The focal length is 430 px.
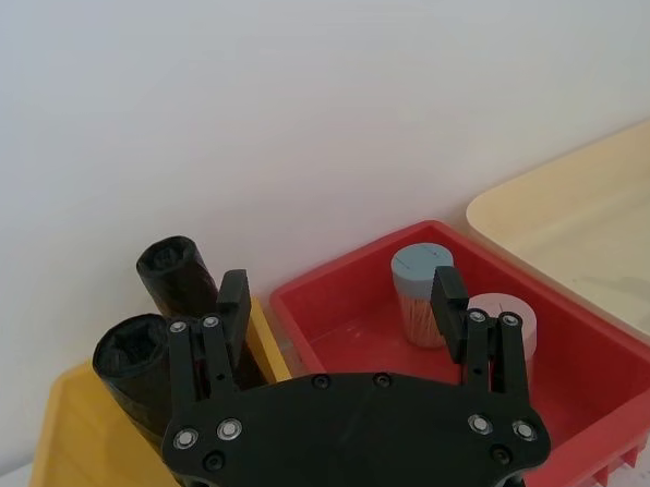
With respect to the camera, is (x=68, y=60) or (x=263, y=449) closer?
(x=263, y=449)

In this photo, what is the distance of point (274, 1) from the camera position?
30.6cm

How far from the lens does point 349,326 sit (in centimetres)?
42.4

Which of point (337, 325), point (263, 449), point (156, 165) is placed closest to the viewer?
point (263, 449)

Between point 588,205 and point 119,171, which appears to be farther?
point 588,205

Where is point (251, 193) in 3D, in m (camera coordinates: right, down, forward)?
(-0.060, -0.041, 0.350)

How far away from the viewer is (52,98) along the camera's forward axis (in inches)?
10.71

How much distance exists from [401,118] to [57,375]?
37.1 centimetres

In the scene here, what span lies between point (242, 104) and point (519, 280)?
0.830ft

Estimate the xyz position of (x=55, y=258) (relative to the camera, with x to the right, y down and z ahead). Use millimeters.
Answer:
(-196, 11, 310)

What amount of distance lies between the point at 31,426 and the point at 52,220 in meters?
0.202

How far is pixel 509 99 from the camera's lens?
1.401 ft

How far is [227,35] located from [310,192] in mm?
137

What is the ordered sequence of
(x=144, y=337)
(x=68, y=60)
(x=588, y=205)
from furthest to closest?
(x=588, y=205), (x=68, y=60), (x=144, y=337)

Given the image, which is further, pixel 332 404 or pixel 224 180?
pixel 224 180

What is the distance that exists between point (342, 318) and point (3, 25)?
0.337 metres

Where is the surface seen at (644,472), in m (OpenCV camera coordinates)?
(0.210, 0.151, 0.279)

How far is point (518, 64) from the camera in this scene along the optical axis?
41.5 cm

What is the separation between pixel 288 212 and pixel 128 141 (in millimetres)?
136

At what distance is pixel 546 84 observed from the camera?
438mm

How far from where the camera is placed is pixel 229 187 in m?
0.341

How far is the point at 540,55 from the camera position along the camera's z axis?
1.380 feet

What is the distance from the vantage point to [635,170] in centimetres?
51.3
